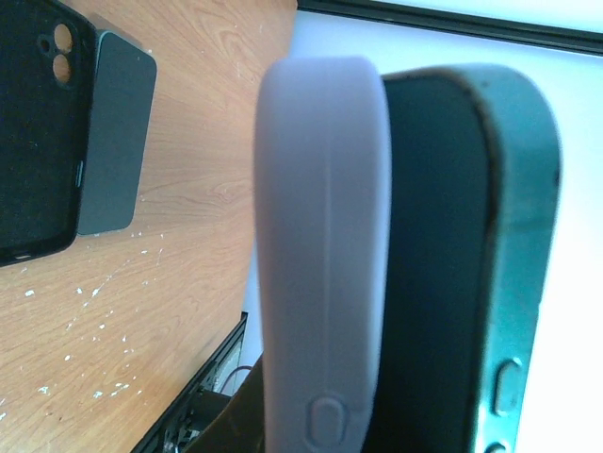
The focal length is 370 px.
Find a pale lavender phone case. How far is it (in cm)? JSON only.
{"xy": [320, 237], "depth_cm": 5.3}
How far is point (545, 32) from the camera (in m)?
0.727
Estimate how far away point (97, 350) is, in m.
0.332
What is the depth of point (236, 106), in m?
0.542
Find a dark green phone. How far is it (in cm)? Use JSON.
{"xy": [452, 265], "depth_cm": 5.8}
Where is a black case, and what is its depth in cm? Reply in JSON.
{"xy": [38, 132], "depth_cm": 21.6}
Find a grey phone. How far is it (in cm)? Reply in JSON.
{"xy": [114, 132], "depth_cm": 27.8}
